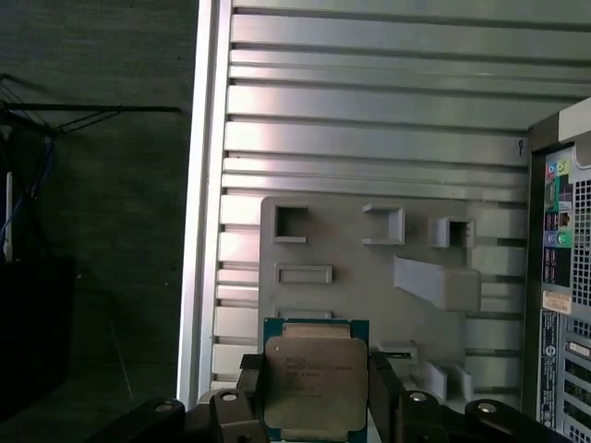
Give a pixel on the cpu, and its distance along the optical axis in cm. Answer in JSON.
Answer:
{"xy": [314, 370], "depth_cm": 15.1}

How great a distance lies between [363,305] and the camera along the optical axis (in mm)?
384

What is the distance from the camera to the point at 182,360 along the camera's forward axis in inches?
15.31

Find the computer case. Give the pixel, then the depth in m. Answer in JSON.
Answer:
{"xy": [563, 278], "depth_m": 0.343}

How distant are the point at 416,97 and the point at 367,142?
73 millimetres

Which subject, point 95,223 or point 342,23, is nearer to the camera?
point 342,23

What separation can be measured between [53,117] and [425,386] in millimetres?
1332

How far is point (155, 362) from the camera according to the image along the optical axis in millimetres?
1228

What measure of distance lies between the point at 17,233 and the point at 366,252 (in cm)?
129.5

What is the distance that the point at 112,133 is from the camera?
1.260 metres

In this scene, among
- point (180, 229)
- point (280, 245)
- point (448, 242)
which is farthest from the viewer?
point (180, 229)

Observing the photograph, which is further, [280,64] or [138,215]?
[138,215]

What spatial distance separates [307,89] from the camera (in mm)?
397

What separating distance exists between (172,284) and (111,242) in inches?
10.09

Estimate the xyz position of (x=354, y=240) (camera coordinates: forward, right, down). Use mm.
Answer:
(386, 63, 16)

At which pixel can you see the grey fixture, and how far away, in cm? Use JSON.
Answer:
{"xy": [369, 268], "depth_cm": 38.5}

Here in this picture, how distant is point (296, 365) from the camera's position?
15.2cm

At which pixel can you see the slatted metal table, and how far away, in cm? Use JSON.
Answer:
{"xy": [369, 92], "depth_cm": 39.7}

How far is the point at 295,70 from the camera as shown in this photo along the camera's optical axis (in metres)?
0.398

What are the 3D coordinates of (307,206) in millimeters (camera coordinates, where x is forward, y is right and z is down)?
(388, 15, -20)

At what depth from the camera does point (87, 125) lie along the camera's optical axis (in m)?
1.172
